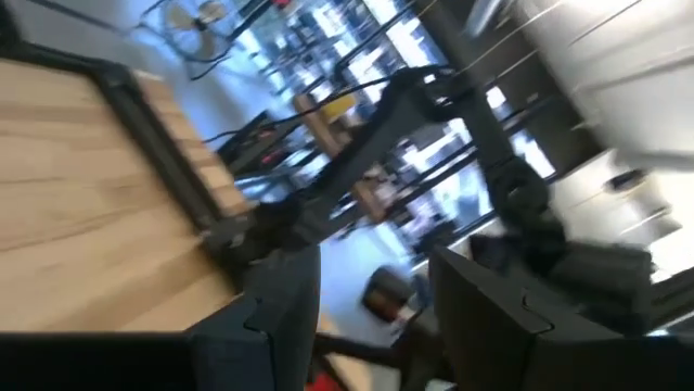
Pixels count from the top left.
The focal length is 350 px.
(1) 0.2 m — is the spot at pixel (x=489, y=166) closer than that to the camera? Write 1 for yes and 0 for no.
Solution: 0
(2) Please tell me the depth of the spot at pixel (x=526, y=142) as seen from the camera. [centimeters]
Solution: 446 cm.
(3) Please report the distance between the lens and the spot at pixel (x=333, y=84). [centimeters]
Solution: 428 cm.
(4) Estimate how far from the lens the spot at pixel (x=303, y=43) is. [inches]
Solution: 167 in.
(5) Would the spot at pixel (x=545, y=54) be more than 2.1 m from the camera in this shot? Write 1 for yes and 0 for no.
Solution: 1
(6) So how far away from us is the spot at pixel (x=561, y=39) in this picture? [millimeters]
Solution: 3884 mm.
